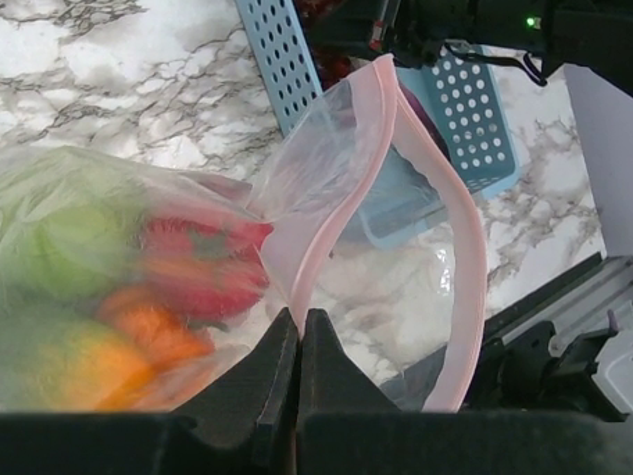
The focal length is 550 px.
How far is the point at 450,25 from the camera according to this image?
1.279ft

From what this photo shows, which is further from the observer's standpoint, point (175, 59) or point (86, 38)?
point (175, 59)

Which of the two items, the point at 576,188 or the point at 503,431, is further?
the point at 576,188

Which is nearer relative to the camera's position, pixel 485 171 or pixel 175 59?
pixel 175 59

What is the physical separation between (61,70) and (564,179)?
0.62 meters

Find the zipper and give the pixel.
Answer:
[471, 271]

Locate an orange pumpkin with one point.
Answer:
[89,363]

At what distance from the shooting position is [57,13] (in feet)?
1.32

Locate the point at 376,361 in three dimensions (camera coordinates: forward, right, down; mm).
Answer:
(533, 60, 123)

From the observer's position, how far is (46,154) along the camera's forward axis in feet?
1.23

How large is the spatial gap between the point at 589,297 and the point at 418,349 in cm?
32.5

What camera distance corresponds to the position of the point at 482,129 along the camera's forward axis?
55.6cm

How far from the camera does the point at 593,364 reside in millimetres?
495

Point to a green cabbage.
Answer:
(63,222)

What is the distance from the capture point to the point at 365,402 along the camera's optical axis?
82 millimetres

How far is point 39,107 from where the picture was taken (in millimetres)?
390

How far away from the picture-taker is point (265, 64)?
0.47 meters

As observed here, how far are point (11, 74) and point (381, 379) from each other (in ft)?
1.33

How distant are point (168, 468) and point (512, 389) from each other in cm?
61.4

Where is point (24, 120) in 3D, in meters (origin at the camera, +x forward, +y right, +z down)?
(0.384, -0.204, -0.082)
